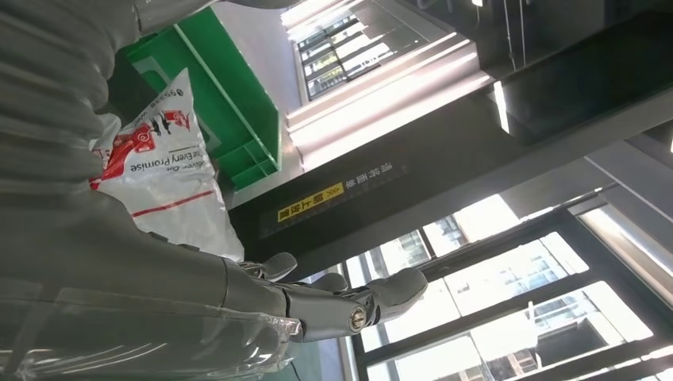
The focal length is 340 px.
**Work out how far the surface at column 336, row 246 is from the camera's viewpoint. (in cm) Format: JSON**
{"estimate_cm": 37.8}

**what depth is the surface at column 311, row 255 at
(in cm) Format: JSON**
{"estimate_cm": 38.0}

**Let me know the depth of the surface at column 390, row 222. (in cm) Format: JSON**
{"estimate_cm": 37.0}

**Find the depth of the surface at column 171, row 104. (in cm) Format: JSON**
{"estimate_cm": 33.2}

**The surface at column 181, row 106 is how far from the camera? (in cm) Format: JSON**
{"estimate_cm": 33.7}

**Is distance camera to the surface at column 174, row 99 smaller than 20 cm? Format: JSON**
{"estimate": false}

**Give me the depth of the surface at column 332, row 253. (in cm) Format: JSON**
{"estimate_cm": 38.1}

